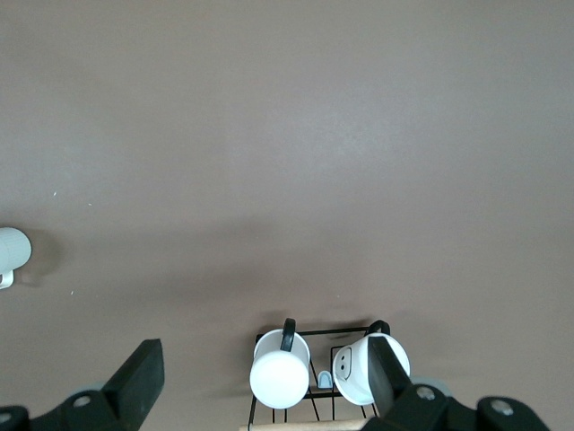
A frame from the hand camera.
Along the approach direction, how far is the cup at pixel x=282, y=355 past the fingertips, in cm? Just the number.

32

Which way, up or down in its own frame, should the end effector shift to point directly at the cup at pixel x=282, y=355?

down

